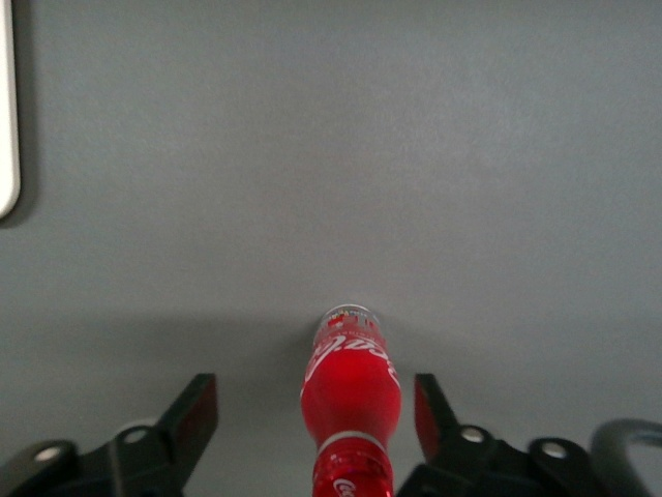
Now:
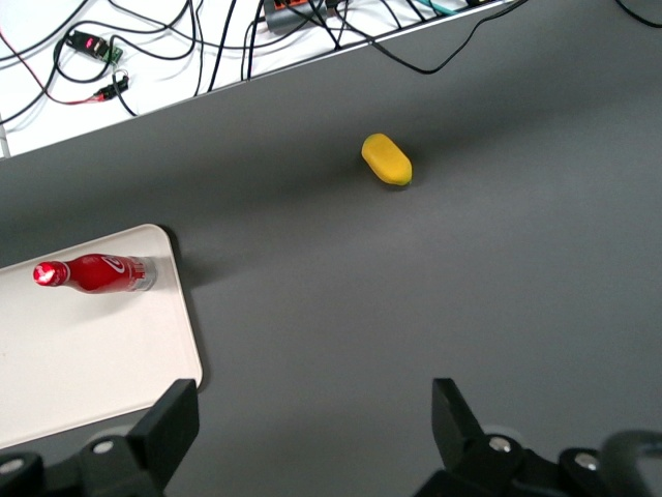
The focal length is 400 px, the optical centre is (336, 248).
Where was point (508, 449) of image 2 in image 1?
on the gripper
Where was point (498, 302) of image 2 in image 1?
[598, 228]
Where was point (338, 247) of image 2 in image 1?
[342, 32]
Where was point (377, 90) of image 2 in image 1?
out of view
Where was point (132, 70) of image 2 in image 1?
out of view
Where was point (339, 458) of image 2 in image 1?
[231, 410]
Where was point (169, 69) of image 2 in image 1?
out of view
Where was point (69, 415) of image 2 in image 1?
out of view
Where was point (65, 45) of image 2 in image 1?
out of view
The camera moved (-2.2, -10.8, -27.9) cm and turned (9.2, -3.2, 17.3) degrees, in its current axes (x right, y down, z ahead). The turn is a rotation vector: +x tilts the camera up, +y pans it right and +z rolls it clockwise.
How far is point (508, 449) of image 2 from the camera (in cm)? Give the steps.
Same point in image 1: it moves with the camera, so can't triangulate
Depth by eye ~ 9.2 cm
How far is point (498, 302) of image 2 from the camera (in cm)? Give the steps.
Same point in image 1: (598, 228)
Lens distortion: small
Corrected for the turn = (598, 228) rotated by (-9.2, 3.2, -17.3) degrees = (619, 209)
Shift in x = 619 - 498 = 121 px
Pixels from centre = 619 - 336 = 283 px
Depth = (focal length * move right - pixels from centre * move ahead) / shift = (400 * (-2.2) - 283 * (-27.9)) / 121 = (-880 - (-7895.7)) / 121 = 7015.7 / 121 = 58.0 cm
